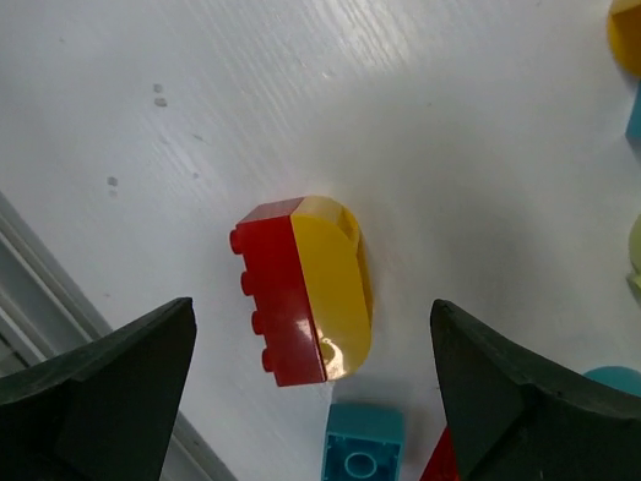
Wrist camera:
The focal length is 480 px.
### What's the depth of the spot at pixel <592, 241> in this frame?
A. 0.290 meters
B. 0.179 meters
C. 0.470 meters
B. 0.179 meters

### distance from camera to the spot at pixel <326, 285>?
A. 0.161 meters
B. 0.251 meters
A. 0.161 meters

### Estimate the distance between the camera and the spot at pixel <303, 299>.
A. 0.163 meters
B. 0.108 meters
A. 0.163 meters

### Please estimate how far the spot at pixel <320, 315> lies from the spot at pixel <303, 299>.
0.008 meters

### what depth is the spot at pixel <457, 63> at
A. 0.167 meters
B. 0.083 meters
A. 0.167 meters

